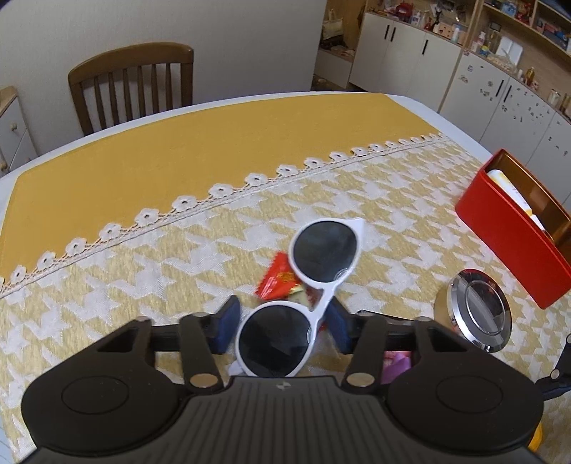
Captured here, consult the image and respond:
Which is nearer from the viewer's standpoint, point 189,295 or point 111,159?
point 189,295

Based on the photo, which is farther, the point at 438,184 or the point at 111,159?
the point at 438,184

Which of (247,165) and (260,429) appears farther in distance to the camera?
(247,165)

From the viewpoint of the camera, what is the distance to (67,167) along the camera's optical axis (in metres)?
0.23

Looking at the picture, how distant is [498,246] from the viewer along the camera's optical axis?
8.74 inches

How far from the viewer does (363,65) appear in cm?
202.0

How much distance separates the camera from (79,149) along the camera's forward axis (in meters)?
0.25

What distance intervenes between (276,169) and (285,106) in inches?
6.16

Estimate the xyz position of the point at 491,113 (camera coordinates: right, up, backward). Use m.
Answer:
(1.460, 0.872, -1.282)

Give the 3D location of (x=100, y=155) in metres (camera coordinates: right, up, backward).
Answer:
(-0.209, 0.095, -0.244)

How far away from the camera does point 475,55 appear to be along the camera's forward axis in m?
1.16

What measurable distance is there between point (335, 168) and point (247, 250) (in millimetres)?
140

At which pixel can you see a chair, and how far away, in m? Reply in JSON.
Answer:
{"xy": [132, 58], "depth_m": 0.592}

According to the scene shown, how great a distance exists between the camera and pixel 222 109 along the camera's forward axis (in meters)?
0.33

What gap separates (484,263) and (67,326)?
1.208 feet

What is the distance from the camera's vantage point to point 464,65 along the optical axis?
1.28 meters

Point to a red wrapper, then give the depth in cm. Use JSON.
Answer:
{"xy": [277, 280], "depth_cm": 16.3}

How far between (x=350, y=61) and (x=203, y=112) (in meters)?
2.49

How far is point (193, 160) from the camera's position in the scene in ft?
0.82
